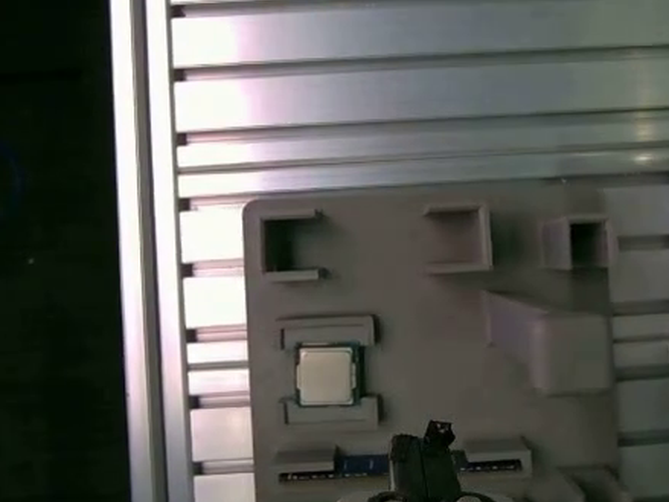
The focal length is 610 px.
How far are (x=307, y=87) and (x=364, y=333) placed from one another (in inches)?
6.03

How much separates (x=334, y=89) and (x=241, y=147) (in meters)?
0.07

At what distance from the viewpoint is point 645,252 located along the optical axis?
35.9 cm

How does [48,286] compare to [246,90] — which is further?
[48,286]

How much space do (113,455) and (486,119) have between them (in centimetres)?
115.8

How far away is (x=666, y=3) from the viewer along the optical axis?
35.6 cm

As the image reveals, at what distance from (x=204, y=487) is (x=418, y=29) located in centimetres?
30.9

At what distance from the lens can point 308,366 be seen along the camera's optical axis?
35.2cm

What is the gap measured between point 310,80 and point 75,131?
1.04 metres

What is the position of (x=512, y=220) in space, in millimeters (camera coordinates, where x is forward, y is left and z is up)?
(359, -108, 19)

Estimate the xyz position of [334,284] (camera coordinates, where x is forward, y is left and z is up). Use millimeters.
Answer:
(365, -1, -20)

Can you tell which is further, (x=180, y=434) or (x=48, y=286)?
(x=48, y=286)

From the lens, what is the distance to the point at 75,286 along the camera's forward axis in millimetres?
1267

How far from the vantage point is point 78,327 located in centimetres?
126.6

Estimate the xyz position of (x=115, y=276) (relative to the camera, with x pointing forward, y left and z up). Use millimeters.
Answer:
(1260, 442, -51)

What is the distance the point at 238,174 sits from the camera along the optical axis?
14.78 inches

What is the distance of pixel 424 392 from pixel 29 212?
114.6 cm

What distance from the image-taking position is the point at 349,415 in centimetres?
35.4

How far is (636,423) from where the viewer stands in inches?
14.24

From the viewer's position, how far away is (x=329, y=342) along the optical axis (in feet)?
1.16

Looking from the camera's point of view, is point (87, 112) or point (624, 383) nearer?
point (624, 383)
